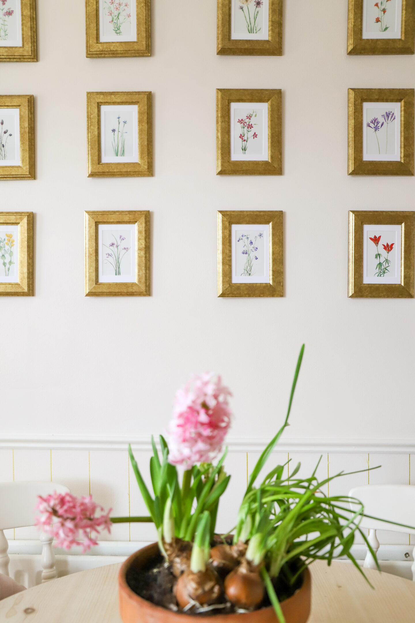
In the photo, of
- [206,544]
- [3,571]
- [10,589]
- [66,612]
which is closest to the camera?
[206,544]

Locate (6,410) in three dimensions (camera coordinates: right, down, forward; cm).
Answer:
(-78, 39, 173)

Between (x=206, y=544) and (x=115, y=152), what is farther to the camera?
(x=115, y=152)

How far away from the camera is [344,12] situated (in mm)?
1678

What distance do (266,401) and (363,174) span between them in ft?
3.06

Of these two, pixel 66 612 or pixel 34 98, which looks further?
pixel 34 98

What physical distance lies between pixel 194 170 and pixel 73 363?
2.87 feet

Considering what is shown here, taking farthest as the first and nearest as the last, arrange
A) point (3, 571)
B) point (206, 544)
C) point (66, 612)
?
point (3, 571) → point (66, 612) → point (206, 544)

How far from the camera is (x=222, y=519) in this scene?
168cm

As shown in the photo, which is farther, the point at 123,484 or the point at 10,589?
the point at 123,484

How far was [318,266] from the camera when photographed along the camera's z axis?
1703mm

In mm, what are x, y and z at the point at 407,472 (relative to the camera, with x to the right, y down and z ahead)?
(757, 608, 1688)

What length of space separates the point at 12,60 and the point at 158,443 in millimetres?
1560

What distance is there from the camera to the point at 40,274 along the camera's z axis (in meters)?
1.73

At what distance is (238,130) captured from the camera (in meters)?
1.69

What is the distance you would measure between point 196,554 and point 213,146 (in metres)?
1.45

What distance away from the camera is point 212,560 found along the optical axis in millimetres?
664

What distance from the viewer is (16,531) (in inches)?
67.1

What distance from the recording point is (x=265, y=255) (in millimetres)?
1698

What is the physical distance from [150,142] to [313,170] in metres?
0.63

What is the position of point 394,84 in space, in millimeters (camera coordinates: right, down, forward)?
(712, -863, 1695)

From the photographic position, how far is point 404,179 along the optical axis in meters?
1.70

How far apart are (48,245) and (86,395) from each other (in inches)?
23.7
